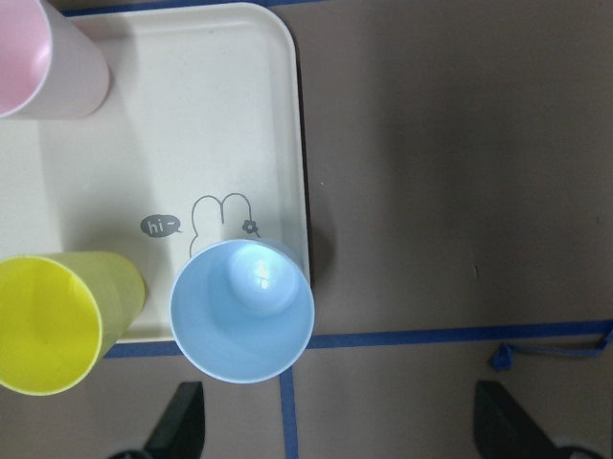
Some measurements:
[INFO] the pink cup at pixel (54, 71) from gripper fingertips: 21.3 cm
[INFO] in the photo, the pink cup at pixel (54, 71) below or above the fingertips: Above
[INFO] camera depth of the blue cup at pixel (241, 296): 31.1 cm
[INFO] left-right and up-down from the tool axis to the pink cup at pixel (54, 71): Left: 14.5 cm, up: 13.2 cm
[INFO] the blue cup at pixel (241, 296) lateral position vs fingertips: Left: 6.0 cm
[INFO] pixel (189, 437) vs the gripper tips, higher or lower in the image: Lower
